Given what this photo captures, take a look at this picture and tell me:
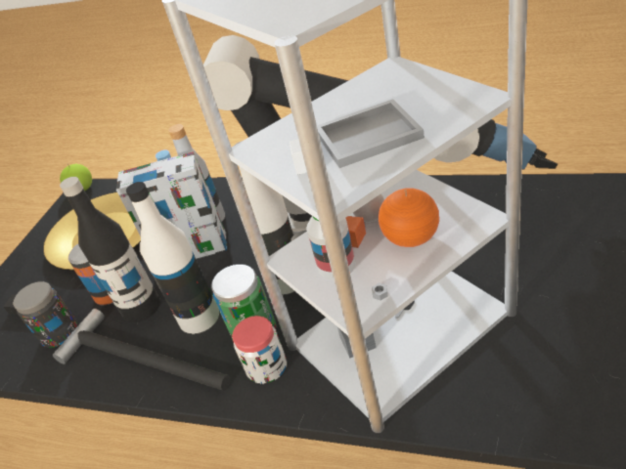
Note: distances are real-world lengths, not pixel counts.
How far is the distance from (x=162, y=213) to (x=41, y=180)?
2694 mm

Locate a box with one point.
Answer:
[178,200]

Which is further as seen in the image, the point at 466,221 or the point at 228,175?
the point at 466,221

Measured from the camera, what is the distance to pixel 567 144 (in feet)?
9.068

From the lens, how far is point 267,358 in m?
0.918

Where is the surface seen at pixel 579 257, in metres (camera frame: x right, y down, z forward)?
(0.455, 0.039, 1.025)

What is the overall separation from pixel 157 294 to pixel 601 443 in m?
0.794

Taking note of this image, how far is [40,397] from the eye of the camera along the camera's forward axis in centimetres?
103.9

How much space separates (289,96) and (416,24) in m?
3.846

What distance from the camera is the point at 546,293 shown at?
98.1 cm

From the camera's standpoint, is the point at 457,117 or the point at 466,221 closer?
the point at 457,117

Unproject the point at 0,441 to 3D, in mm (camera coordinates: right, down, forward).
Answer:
(-1115, 738, 2139)

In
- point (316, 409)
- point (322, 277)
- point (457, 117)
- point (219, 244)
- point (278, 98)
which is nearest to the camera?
point (457, 117)

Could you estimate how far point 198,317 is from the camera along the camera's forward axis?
104.6cm

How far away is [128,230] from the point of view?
1.339 m

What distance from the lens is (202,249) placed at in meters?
1.212

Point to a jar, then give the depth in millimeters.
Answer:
(45, 314), 1059 millimeters

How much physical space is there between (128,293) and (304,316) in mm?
319

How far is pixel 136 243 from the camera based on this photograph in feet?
4.153
